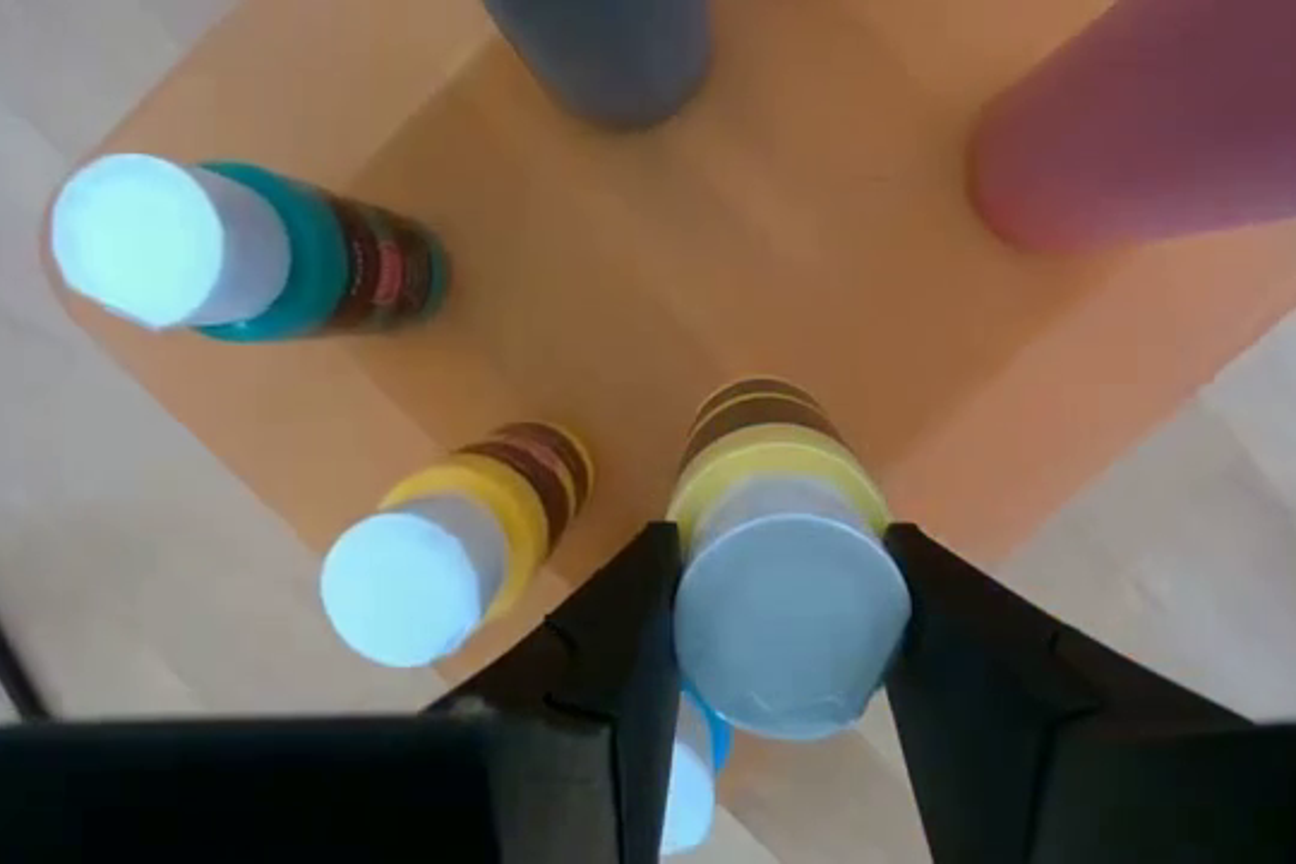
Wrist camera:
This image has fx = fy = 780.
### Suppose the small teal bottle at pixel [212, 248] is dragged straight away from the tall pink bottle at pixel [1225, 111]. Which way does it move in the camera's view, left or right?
Left.

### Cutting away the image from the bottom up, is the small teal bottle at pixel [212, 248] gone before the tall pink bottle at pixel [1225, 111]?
Yes.

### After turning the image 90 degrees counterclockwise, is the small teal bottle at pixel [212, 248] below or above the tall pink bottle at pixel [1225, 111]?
Below.

